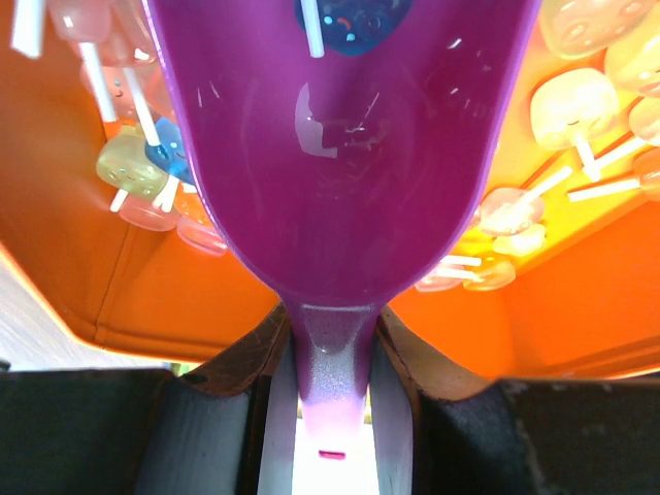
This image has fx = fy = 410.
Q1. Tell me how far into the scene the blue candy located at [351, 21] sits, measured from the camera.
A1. 78mm

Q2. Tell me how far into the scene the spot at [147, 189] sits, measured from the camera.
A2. 127mm

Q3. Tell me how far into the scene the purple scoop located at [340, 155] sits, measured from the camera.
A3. 92mm

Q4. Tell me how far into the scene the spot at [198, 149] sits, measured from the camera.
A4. 75mm

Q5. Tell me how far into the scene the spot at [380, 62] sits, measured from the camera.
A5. 82mm

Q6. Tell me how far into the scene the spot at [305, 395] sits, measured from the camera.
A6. 110mm

